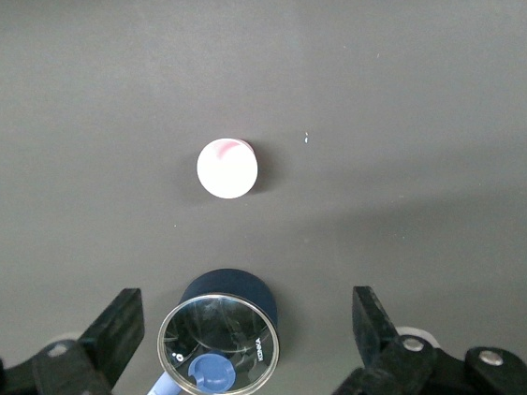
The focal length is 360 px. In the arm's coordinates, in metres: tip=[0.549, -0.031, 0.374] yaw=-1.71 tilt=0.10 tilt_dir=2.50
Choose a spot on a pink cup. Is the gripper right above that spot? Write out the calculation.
Pink cup: at (226, 168)
Where the gripper would land: (277, 170)
Offset right in the picture ~ -0.063 m
Offset up in the picture ~ 0.014 m
Picture right, in the arm's axes = (cos(yaw), sin(yaw)) = (cos(-1.71), sin(-1.71)) = (-0.139, -0.990)
Picture up, in the arm's axes = (-sin(yaw), cos(yaw)) = (0.990, -0.139)
Move = offset right * picture right + offset up * picture up = -0.063 * (-0.139, -0.990) + 0.014 * (0.990, -0.139) = (0.023, 0.060) m
New position = tip + move = (0.549, -0.031) + (0.023, 0.060) = (0.572, 0.029) m
Distance to move = sqrt(0.023**2 + 0.060**2) = 0.064 m
Lined up (within 0.02 m)? 0.064 >= 0.02, so no
